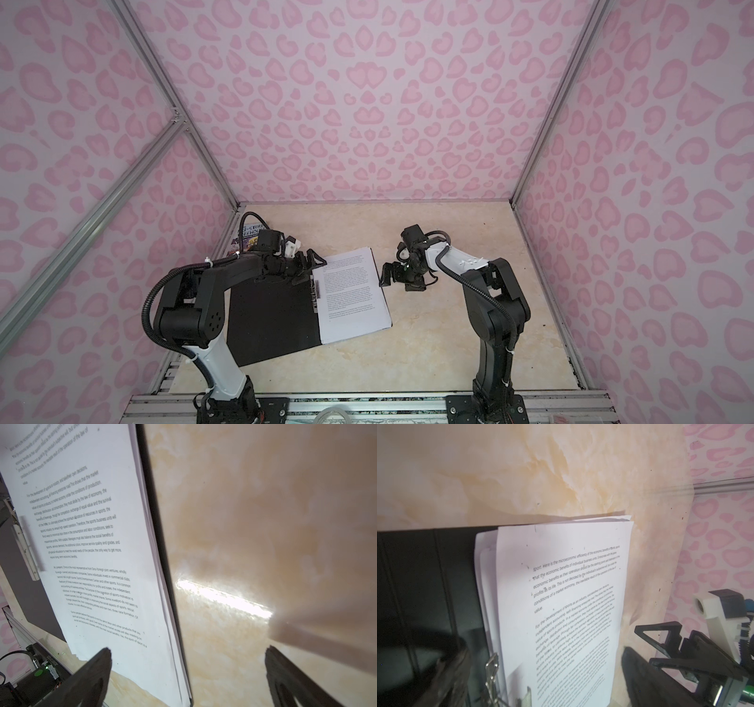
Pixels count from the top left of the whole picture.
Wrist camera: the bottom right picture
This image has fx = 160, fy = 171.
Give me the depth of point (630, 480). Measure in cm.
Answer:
Maybe 22.7 centimeters.
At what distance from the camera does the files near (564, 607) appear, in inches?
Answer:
Roughly 6.1 inches from the viewpoint.
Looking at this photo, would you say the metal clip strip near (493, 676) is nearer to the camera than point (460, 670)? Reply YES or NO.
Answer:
NO
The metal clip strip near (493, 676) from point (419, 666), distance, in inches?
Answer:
Close to 1.8 inches.
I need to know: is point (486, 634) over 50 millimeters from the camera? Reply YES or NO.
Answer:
YES
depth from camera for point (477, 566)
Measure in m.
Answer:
Looks like 0.085 meters.
